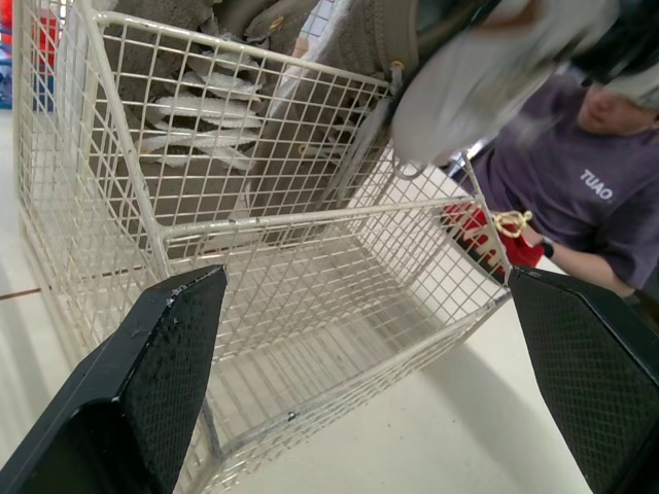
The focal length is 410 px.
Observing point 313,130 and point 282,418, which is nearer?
point 282,418

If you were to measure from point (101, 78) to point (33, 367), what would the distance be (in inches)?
5.66

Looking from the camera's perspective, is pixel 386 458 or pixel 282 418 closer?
pixel 282 418

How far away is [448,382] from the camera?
0.322 meters

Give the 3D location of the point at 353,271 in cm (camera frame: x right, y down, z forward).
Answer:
(2.0, 2.4, 37.4)

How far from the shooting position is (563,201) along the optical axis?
0.937m

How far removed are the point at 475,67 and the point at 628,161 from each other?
0.924 meters

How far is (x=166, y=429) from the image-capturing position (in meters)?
0.066

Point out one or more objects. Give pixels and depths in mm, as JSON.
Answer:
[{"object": "purple shirt", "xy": [577, 197], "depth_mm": 930}]

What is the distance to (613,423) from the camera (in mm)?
64

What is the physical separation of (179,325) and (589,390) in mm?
72

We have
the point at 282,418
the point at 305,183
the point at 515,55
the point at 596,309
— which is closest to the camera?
the point at 596,309

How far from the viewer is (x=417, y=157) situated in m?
0.232

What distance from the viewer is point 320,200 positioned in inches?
12.11

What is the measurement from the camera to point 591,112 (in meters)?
0.901

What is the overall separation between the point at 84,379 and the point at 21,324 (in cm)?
18.8

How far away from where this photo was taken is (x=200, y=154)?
0.709 feet

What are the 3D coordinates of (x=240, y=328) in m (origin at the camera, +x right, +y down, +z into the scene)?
(-0.060, 0.055, 0.267)
